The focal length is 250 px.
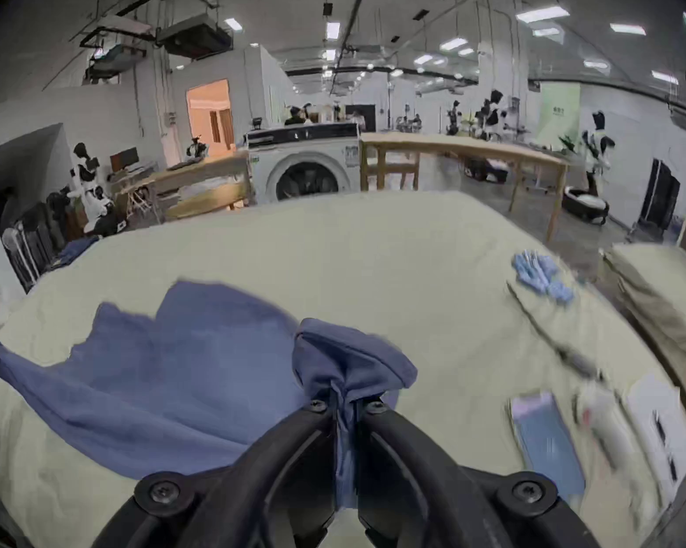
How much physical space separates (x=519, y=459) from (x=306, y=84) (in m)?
7.910

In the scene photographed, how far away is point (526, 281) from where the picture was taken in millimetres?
401

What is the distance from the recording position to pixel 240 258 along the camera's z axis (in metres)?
0.538

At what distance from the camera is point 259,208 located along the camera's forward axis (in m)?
0.845

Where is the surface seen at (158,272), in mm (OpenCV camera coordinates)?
(-462, -8, 515)

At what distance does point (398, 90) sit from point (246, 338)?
7804 mm

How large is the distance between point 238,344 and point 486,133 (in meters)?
4.386

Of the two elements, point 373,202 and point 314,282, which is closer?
point 314,282

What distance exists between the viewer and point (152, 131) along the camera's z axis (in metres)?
3.934

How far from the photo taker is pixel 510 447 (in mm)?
174

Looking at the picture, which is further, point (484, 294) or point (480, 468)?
point (484, 294)

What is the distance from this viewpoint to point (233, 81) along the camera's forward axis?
4269 mm

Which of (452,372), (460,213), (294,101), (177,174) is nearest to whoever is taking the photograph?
(452,372)

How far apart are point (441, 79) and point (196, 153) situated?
22.265 ft

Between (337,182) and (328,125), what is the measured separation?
0.314m

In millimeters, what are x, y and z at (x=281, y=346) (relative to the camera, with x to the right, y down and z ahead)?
(-80, 93, 305)

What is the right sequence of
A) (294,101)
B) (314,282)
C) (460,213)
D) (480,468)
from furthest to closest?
1. (294,101)
2. (460,213)
3. (314,282)
4. (480,468)

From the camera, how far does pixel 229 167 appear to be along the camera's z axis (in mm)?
1280

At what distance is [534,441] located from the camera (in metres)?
0.168

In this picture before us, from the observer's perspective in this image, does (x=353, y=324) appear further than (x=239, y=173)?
No

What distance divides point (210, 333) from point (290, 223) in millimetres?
440

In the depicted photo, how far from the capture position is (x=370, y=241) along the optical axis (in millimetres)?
565

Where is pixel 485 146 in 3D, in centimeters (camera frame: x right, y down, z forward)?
(86.3, -78.6, 123.9)
